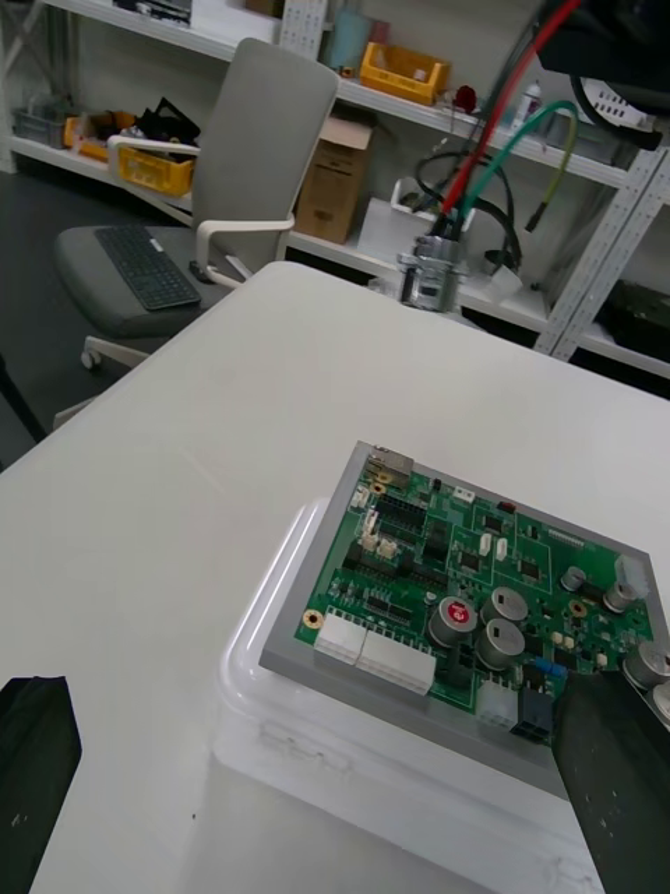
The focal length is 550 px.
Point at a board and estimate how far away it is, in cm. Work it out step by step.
Pixel: (398, 545)
Opposite edges: (333, 541), (618, 663)
Size in the image = sqrt((618 - 333)^2 + (663 - 541)^2) = 310 px
Actual size ≈ 14.9 cm
Distance from the camera = focal length * actual size / size in the image = 550 * 14.9 / 310 = 26.4 cm
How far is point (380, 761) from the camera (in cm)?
25.1
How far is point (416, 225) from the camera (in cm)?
250.8
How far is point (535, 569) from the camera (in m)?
0.29
